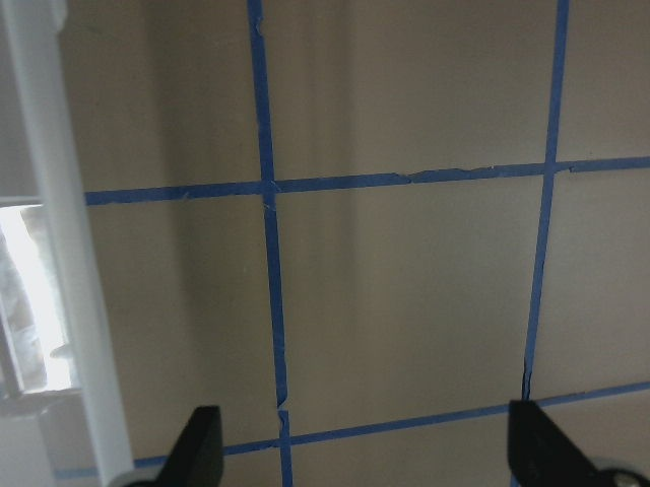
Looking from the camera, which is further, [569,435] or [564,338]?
[569,435]

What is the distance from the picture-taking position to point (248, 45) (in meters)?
0.33

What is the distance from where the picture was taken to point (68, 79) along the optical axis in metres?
0.32

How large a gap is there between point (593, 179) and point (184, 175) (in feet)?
1.11

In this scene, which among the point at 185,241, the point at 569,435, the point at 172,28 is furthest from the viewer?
the point at 569,435

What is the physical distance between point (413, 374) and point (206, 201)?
0.24 metres

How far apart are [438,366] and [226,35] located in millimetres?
328

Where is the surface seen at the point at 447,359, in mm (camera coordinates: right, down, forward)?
(111, 107, 435)

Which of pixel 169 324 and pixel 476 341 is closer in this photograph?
pixel 169 324

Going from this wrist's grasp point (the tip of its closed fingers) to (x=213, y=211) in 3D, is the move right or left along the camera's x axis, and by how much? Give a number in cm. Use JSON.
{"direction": "left", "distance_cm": 9.8}

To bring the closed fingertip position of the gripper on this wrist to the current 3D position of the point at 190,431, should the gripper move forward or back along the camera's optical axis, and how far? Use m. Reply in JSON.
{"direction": "back", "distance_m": 0.033}

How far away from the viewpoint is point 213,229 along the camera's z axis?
0.36 m

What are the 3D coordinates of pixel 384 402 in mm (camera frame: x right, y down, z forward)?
(53, 147, 437)

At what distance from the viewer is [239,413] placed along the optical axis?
41.5 cm

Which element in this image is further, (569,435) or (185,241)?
(569,435)

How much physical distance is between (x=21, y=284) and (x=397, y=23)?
0.34 meters

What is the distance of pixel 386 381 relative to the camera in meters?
0.43

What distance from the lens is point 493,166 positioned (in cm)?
38.5

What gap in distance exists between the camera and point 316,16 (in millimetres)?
330

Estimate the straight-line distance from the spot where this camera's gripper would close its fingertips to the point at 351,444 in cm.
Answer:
31.6

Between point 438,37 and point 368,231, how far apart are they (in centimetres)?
15.5

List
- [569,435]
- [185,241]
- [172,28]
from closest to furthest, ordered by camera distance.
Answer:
[172,28], [185,241], [569,435]

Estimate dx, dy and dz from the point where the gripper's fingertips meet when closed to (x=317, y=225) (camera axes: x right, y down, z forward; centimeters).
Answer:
(-1.9, -7.2, 21.5)

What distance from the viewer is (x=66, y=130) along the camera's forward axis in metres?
0.33

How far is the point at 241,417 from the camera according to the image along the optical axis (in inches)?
16.39

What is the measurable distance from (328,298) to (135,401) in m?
0.18

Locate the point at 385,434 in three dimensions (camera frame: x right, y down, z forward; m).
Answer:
(0.055, 0.182, 0.449)
